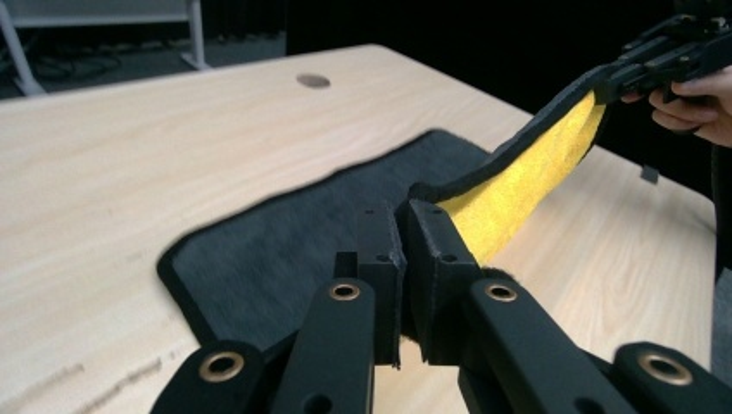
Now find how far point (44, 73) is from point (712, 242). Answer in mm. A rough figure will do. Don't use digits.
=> two thousand four hundred twenty-three millimetres
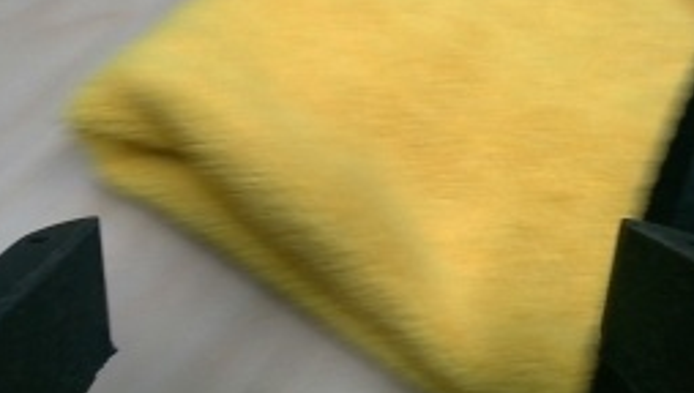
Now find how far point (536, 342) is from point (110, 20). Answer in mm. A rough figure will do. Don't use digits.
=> one hundred fifty-seven millimetres
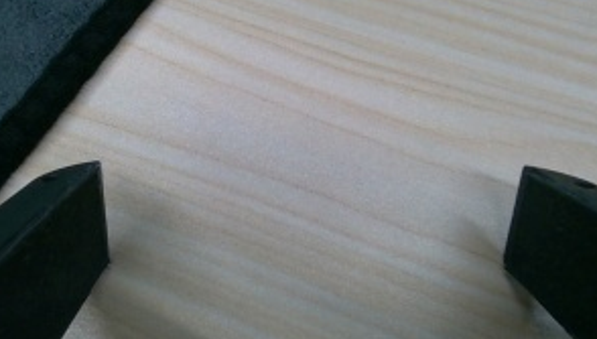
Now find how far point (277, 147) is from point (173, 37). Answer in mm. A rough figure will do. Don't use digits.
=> forty-seven millimetres
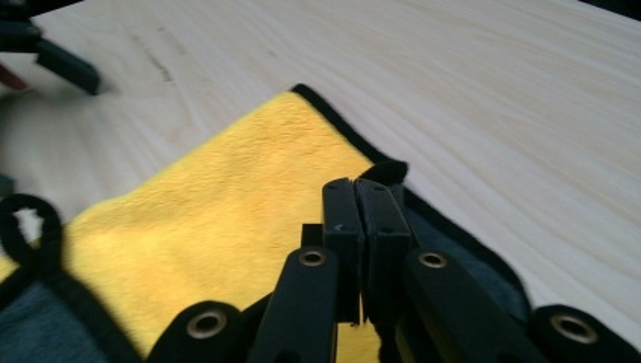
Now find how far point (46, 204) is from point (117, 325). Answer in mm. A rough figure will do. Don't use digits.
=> seventy-eight millimetres
